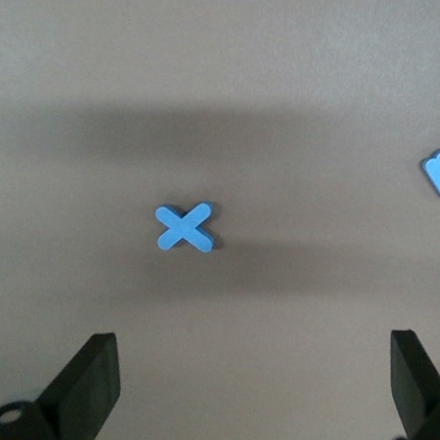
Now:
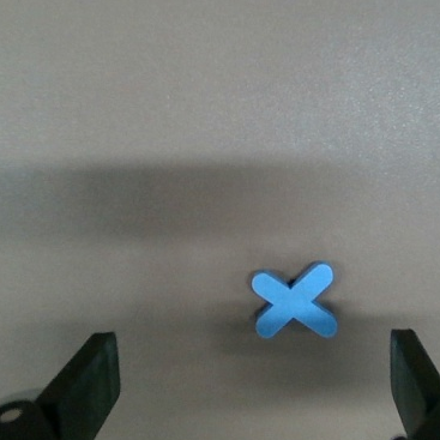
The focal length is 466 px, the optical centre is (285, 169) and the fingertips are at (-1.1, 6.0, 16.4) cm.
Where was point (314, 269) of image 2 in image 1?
[198, 206]
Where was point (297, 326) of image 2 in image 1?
[185, 243]
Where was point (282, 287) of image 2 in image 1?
[176, 217]
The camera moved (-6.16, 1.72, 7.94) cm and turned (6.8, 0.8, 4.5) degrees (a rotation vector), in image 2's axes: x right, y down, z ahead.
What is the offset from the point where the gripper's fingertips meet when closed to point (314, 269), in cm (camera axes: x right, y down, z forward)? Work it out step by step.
Same point in image 1: (198, 206)
Lens distortion: small
With the camera's turn undone = (198, 206) rotated by (-6.8, -0.8, -4.5) degrees = (195, 270)
Parallax in x = 195 − 314 = -119 px
Pixels from centre = 195 − 285 = -90 px
Depth = (focal length × move right − pixels from centre × move ahead) / parallax = (466 × (-6.16) − (-90) × 7.94) / (-119) = (-2870.56 − (-714.6)) / (-119) = -2155.96 / (-119) = 18.1 cm
Right of the camera = (x − centre x) × depth / focal length = (314 − 285) × 18.1 / 466 = 1.1 cm
Down from the camera = (y − centre y) × depth / focal length = (269 − 169) × 18.1 / 466 = 3.9 cm
Offset = (right, down, depth) − fingertips = (1.1, 3.9, 18.1) − (-1.1, 6.0, 16.4) = (2.2, -2.1, 1.7) cm
Would the fingertips close on that exact spot? no
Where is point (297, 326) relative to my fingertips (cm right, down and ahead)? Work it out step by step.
Same point in image 1: (185, 243)
Lens distortion: small
With the camera's turn undone = (185, 243) rotated by (-6.8, -0.8, -4.5) degrees = (184, 310)
Parallax in x = 184 − 297 = -113 px
Pixels from centre = 184 − 285 = -101 px
Depth = (focal length × move right − pixels from centre × move ahead) / parallax = (466 × (-6.16) − (-101) × 7.94) / (-113) = (-2870.56 − (-801.94)) / (-113) = -2068.62 / (-113) = 18.3 cm
Right of the camera = (x − centre x) × depth / focal length = (297 − 285) × 18.3 / 466 = 0.5 cm
Down from the camera = (y − centre y) × depth / focal length = (326 − 169) × 18.3 / 466 = 6.2 cm
Offset = (right, down, depth) − fingertips = (0.5, 6.2, 18.3) − (-1.1, 6.0, 16.4) = (1.6, 0.2, 1.9) cm
Would the fingertips close on that exact spot? no
